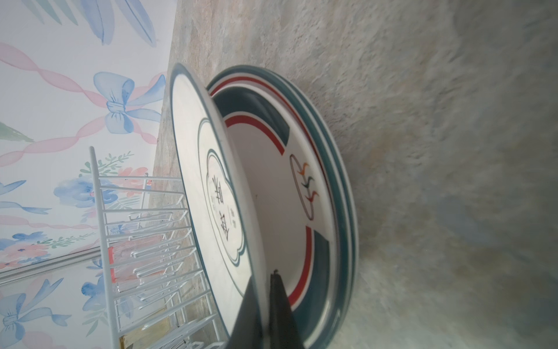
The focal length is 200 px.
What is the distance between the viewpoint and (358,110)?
0.333 feet

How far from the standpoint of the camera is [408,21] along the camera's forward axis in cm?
8.3

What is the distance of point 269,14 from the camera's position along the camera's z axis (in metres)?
0.144

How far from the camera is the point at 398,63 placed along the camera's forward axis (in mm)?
86

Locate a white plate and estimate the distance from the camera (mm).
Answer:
[211, 181], 157 mm

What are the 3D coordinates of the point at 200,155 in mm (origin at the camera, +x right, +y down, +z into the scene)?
(-51, -15, 158)

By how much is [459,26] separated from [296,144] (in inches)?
2.79

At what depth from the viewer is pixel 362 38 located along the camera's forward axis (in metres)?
0.097

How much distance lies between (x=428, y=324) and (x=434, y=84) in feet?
0.318

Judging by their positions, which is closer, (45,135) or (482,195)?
(482,195)

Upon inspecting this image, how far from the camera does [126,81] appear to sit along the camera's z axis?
1.222 feet

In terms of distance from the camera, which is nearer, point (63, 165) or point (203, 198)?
point (203, 198)

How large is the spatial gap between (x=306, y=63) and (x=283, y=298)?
12.2 centimetres

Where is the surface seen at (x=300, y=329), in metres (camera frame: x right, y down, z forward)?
(0.020, 0.078, 0.105)

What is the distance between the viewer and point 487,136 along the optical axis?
0.069 m

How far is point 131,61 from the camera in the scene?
351 millimetres

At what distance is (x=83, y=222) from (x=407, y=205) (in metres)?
0.877

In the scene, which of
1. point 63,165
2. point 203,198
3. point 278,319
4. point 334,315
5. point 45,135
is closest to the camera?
point 278,319
